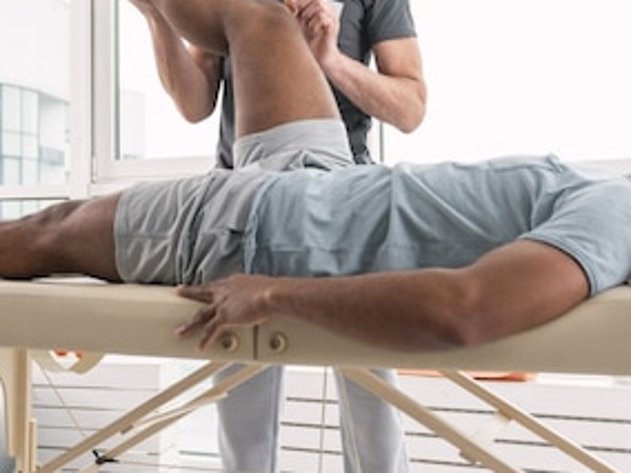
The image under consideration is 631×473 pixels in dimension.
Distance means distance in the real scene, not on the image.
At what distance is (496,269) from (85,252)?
0.62 m

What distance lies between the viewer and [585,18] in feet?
8.54

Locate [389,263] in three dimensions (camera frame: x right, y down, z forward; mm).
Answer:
(85, 31, 1161)

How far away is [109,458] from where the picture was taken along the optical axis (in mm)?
1400

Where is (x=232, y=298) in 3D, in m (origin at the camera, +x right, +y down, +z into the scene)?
(-0.09, 0.07, 1.04)

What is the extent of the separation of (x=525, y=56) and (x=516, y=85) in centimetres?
8

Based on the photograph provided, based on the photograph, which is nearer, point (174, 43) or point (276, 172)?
point (276, 172)

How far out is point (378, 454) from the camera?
1616 millimetres

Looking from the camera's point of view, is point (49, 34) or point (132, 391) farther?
point (49, 34)

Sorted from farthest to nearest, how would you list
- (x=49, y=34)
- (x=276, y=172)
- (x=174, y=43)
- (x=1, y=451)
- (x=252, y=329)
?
(x=49, y=34)
(x=1, y=451)
(x=174, y=43)
(x=276, y=172)
(x=252, y=329)

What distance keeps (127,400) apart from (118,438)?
0.10 metres

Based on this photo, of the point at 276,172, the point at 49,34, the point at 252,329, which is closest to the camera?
the point at 252,329

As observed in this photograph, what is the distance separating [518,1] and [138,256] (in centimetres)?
168

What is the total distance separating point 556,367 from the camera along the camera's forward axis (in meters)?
0.96

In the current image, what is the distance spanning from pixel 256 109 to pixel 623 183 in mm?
536

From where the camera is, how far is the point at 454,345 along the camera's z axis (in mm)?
946

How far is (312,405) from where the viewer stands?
7.92 feet

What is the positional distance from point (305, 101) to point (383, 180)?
0.27 m

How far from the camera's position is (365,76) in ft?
5.35

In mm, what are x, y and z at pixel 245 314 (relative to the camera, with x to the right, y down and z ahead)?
(-73, 81, 1028)

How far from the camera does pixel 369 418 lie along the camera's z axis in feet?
5.29

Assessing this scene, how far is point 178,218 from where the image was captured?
4.12 ft

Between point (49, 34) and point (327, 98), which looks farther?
point (49, 34)
